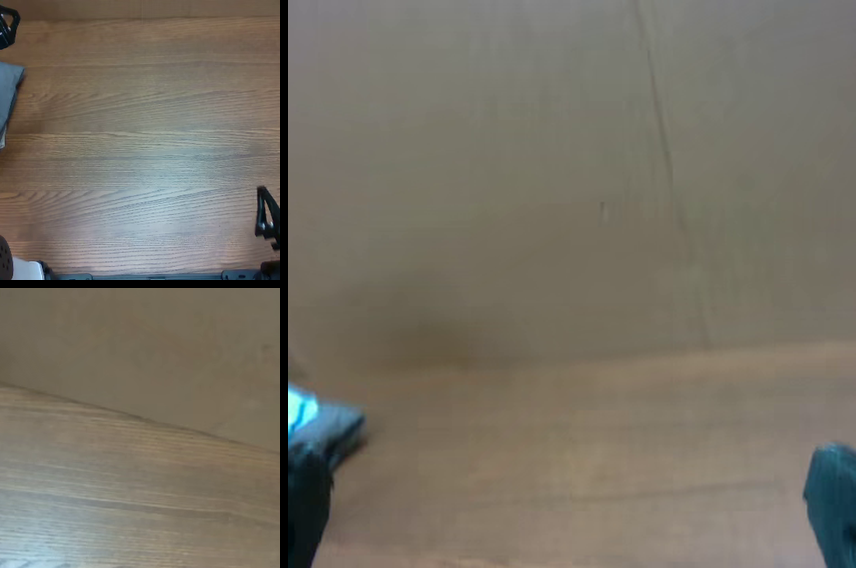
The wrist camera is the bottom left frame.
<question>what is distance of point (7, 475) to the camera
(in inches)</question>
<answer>About 18.9 inches</answer>
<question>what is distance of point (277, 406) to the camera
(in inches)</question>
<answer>About 24.6 inches</answer>
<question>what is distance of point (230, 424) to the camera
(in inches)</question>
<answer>About 26.8 inches</answer>
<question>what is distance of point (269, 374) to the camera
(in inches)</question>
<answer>About 21.2 inches</answer>
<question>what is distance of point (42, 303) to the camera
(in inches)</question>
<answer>About 15.6 inches</answer>
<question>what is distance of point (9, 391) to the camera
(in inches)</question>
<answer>About 21.2 inches</answer>
